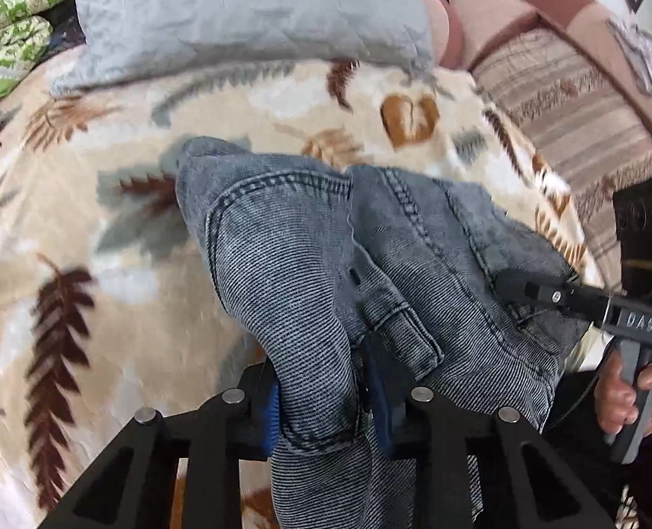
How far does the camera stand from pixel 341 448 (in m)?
0.092

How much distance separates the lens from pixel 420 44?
1.391 ft

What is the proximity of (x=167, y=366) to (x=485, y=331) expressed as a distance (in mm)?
181

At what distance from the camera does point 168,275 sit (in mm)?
183

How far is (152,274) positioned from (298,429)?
5.96 inches

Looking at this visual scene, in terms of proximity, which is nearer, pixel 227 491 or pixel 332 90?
pixel 227 491

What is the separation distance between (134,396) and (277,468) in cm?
11.1

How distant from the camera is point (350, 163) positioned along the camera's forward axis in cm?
29.8

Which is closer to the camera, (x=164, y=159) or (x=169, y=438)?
(x=169, y=438)

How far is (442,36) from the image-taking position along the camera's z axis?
0.541 m

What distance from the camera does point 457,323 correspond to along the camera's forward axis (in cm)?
12.5

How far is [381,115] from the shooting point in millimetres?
366

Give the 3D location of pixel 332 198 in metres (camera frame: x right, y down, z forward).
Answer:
(0.003, -0.031, 0.133)

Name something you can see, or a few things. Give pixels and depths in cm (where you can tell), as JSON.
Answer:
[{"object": "striped cushion", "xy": [588, 94]}, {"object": "grey quilted pillow", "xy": [239, 4]}, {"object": "grey-blue denim pants", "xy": [306, 271], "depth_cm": 11.0}, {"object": "leaf-patterned blanket", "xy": [62, 223]}]

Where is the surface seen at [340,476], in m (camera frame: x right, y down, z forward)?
(0.005, 0.077, 0.086)

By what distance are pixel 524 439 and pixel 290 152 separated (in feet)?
0.948

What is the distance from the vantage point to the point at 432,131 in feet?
1.205
